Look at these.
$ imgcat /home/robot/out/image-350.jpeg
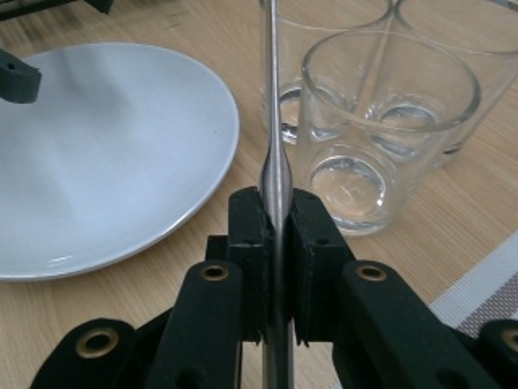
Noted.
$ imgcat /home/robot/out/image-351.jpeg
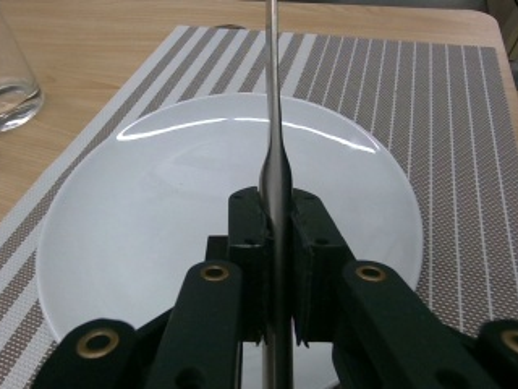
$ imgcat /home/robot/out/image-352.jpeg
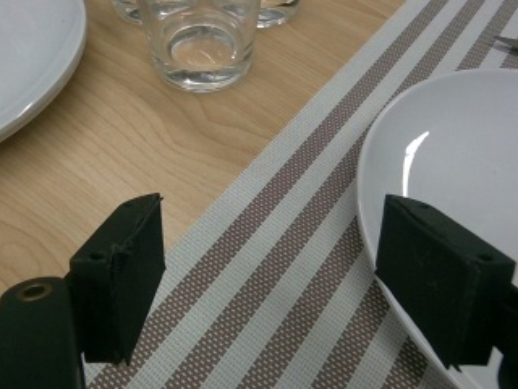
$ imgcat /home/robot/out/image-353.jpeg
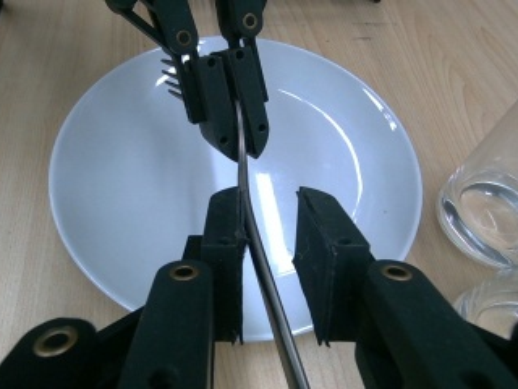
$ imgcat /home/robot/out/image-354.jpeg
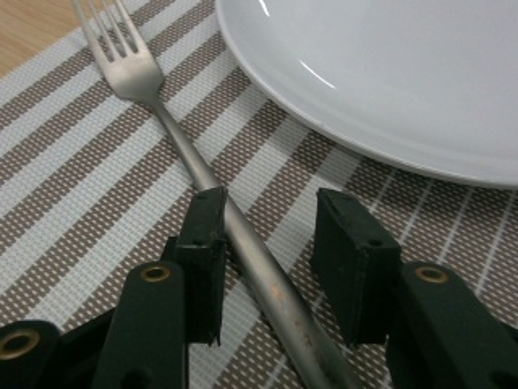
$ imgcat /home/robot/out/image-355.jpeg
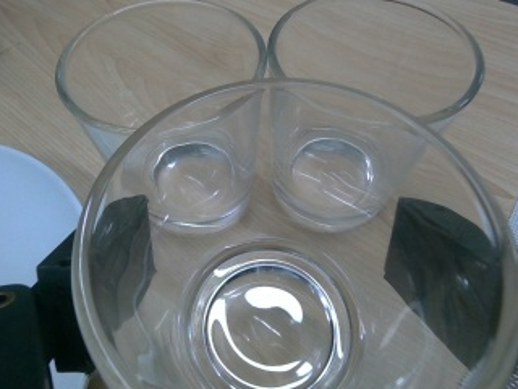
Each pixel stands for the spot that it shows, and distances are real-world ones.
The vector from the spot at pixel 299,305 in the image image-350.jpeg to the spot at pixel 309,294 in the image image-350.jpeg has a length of 0.5 cm.
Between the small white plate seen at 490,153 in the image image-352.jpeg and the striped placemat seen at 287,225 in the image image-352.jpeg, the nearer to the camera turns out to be the striped placemat.
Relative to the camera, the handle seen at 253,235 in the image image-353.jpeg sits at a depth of 9.2 cm.
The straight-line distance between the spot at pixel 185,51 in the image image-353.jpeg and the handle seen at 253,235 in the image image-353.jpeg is 6.9 cm.
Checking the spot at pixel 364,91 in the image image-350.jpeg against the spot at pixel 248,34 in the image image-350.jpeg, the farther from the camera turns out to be the spot at pixel 248,34 in the image image-350.jpeg.
